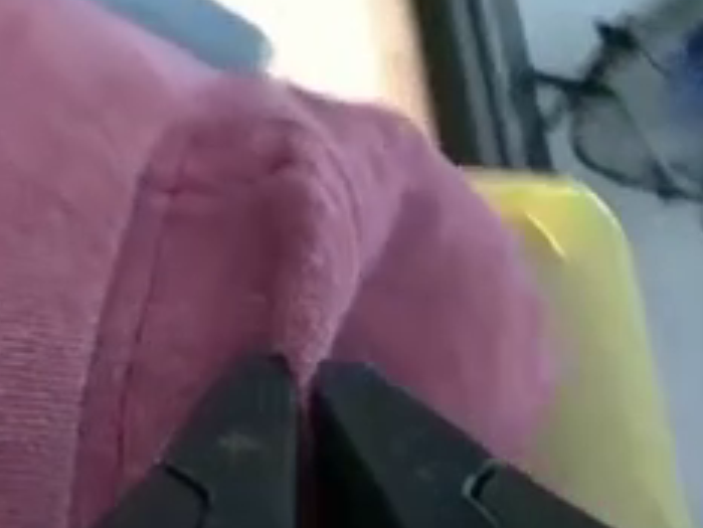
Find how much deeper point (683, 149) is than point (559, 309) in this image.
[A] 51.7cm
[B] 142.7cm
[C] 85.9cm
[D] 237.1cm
[B] 142.7cm
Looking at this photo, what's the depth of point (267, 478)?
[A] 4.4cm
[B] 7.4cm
[B] 7.4cm
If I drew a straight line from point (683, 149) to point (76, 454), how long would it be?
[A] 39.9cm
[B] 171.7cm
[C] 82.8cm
[B] 171.7cm
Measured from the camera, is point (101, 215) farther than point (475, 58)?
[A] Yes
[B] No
[B] No
